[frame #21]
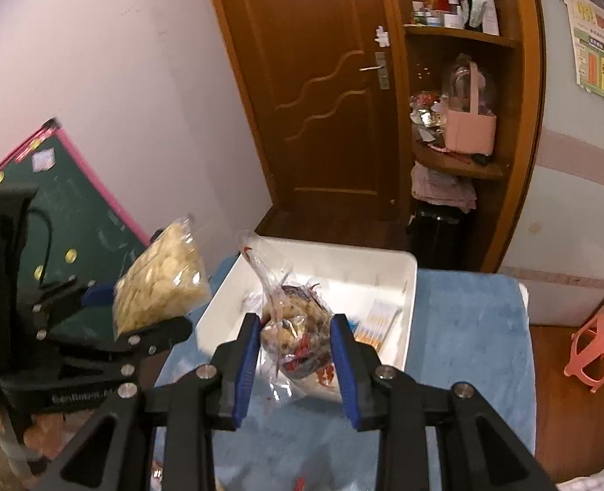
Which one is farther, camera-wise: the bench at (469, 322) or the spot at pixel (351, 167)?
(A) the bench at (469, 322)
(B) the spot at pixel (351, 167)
(B) the spot at pixel (351, 167)
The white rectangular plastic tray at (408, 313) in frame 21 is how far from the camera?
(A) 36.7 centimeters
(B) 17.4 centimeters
(A) 36.7 centimeters
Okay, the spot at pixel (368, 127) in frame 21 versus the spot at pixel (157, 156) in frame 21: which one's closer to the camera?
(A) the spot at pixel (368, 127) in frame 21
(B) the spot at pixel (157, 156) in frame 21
(B) the spot at pixel (157, 156) in frame 21
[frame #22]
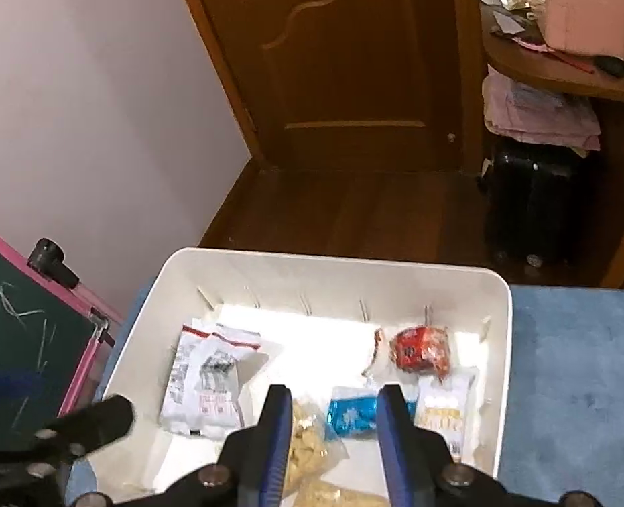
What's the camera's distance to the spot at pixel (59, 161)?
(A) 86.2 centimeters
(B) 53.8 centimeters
(A) 86.2 centimeters
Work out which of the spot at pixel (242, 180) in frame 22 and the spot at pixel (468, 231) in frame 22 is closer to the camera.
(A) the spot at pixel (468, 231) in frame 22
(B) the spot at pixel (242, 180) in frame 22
(A) the spot at pixel (468, 231) in frame 22
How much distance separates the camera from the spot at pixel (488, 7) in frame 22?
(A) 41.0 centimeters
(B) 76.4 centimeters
(B) 76.4 centimeters
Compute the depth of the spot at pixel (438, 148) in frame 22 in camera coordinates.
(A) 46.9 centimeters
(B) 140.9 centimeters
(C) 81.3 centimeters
(B) 140.9 centimeters
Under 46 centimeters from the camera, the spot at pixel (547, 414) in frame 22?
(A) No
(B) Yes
(B) Yes
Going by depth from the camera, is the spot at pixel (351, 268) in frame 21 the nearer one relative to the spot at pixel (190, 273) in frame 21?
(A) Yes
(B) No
(B) No
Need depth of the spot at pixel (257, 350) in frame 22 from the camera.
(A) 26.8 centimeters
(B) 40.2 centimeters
(B) 40.2 centimeters
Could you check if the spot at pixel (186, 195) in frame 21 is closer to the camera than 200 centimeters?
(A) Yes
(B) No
(A) Yes
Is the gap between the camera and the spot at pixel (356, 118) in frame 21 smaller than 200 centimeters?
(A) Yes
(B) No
(A) Yes
